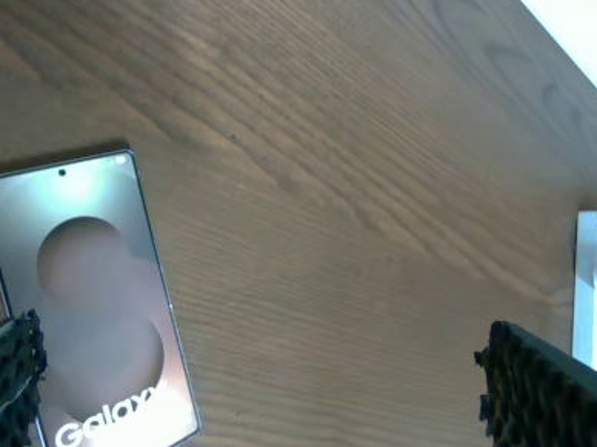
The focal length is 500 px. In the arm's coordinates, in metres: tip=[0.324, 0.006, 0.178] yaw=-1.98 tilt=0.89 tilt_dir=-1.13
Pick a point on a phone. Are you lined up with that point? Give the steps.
Phone: pixel (63, 212)
Where the gripper would land if lowered straight down: (28, 292)
Offset right in the picture ~ 0.013 m
Offset up in the picture ~ 0.038 m
Picture right, in the arm's axes = (cos(yaw), sin(yaw)) = (cos(-1.98), sin(-1.98)) = (-0.398, -0.917)
Picture up, in the arm's axes = (-sin(yaw), cos(yaw)) = (0.917, -0.398)
Move = offset right * picture right + offset up * picture up = 0.013 * (-0.398, -0.917) + 0.038 * (0.917, -0.398) = (0.030, -0.027) m
Target = tip + move = (0.324, 0.006) + (0.030, -0.027) = (0.354, -0.021) m
Distance to move = sqrt(0.030**2 + (-0.027)**2) = 0.040 m
Lined up (within 0.02 m)? 0.040 >= 0.02, so no
